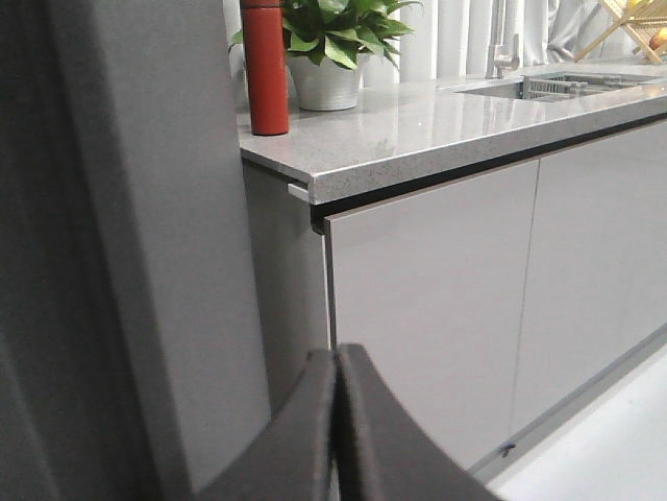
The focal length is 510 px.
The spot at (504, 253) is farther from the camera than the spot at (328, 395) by 0.948 m.
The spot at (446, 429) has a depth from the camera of 1.121 m.
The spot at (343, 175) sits 0.731 m from the camera.
